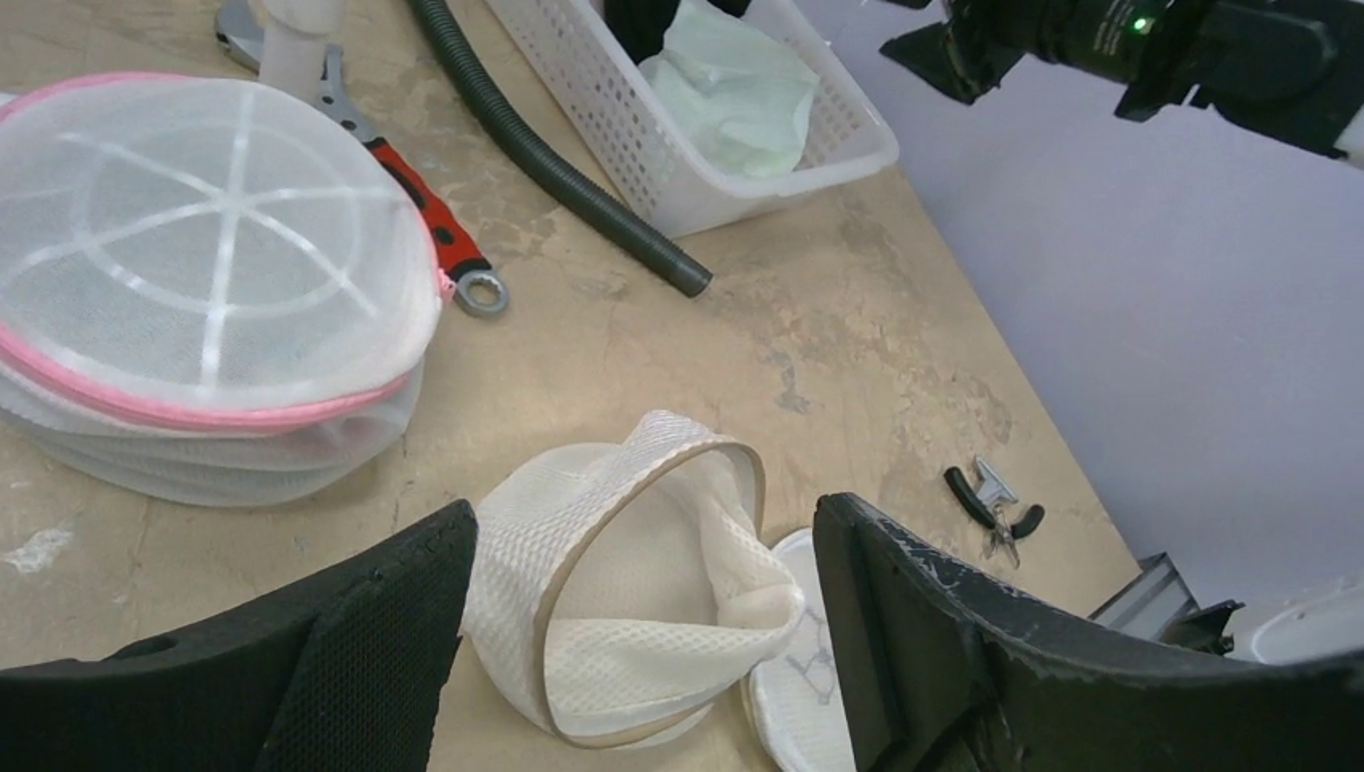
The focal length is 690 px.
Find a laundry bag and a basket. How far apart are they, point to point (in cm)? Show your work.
Laundry bag: at (637, 599), depth ≈ 38.5 cm
Basket: at (679, 192), depth ≈ 46.6 cm
Difference across the image ≈ 25.1 cm
Depth difference = 46.6 − 38.5 = 8.1 cm
Distance = √(difference across the image² + depth difference²) = √(25.1² + 8.1²) = 26.4 cm
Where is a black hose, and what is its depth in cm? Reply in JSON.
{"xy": [579, 193], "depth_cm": 48.6}
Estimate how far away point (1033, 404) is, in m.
0.72
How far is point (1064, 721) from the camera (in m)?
0.06
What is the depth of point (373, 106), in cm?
45.2
